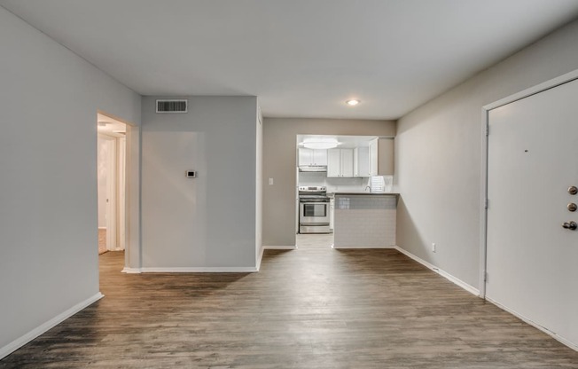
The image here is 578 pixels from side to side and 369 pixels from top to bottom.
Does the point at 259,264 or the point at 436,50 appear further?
the point at 259,264

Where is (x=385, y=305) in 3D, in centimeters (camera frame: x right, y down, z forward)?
(97, 122, 267)

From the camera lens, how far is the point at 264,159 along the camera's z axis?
491 centimetres

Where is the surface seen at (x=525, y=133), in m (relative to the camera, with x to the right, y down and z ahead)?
(2.12, -0.46, 2.38)

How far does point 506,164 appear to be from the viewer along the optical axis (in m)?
2.57

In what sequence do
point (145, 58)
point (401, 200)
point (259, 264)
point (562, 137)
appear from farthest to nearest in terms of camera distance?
1. point (401, 200)
2. point (259, 264)
3. point (145, 58)
4. point (562, 137)

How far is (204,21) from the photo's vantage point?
1978 mm

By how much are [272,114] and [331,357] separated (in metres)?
3.81

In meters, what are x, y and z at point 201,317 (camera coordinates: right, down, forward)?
(-0.80, 1.22, 2.42)

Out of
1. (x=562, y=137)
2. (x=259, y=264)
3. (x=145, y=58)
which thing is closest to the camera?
(x=562, y=137)

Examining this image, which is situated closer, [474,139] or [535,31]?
[535,31]

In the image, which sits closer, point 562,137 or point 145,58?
point 562,137

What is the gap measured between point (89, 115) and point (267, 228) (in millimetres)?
3143

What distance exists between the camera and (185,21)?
1.98 meters

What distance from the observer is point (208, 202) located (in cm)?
367

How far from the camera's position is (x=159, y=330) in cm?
222

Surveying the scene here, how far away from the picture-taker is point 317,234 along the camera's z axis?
645 centimetres

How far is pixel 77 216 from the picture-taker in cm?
254

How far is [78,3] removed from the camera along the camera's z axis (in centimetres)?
179

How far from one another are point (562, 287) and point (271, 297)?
97.3 inches

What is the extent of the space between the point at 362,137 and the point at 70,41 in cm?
440

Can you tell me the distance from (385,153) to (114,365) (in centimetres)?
491

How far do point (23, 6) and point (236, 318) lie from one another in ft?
9.39
